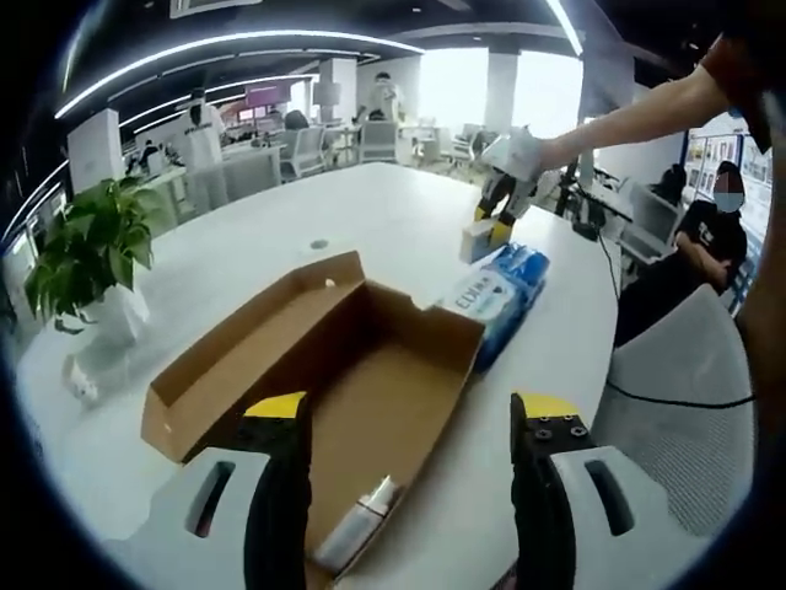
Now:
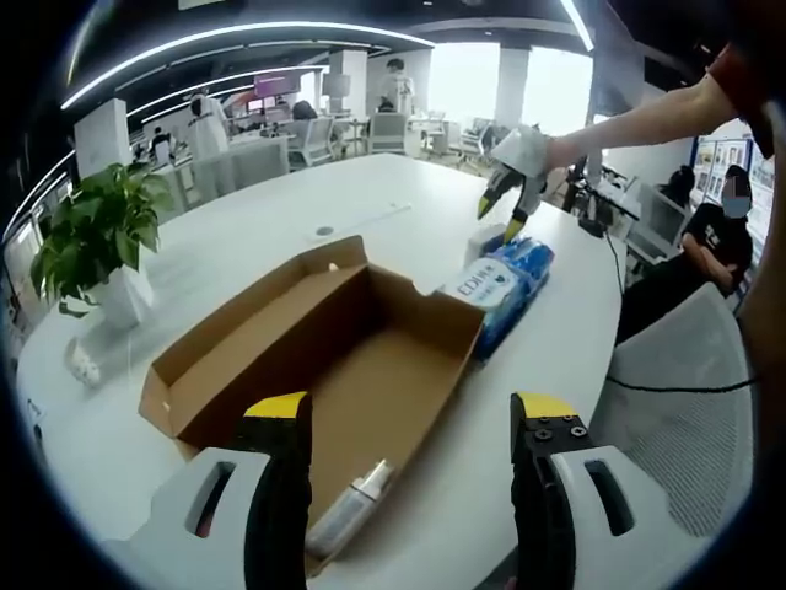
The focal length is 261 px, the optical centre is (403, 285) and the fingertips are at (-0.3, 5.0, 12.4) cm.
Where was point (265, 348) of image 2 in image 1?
[265, 369]
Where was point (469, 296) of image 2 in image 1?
[468, 310]
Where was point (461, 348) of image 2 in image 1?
[462, 364]
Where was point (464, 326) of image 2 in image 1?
[464, 340]
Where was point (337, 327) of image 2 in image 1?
[336, 345]
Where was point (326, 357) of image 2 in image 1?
[327, 374]
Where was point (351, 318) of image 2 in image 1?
[351, 335]
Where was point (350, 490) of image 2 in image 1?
[357, 507]
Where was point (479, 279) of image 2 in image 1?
[476, 291]
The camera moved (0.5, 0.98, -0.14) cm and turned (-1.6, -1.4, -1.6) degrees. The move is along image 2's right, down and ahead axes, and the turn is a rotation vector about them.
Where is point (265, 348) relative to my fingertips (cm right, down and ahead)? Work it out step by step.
In image 1: (265, 369)
Lens distortion: too large to triangulate
Estimated depth ≈ 20.8 cm
Right of the camera ≈ -12.5 cm
Down from the camera ≈ 5.7 cm
Offset = (right, down, depth) - fingertips = (-12.5, 5.7, 20.8) - (-0.3, 5.0, 12.4) = (-12.2, 0.7, 8.4) cm
Between the fingers? no
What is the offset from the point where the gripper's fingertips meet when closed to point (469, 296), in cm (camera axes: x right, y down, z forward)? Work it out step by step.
In image 1: (468, 310)
Lens distortion: small
Corrected for the turn = (468, 310) rotated by (1.6, 1.4, 1.6) degrees = (474, 305)
Disparity in y = 305 - 296 = 9 px, too small to triangulate
Estimated depth ≈ 31.3 cm
Right of the camera ≈ 8.1 cm
Down from the camera ≈ 1.4 cm
Offset = (right, down, depth) - fingertips = (8.1, 1.4, 31.3) - (-0.3, 5.0, 12.4) = (8.4, -3.6, 18.9) cm
Between the fingers? no
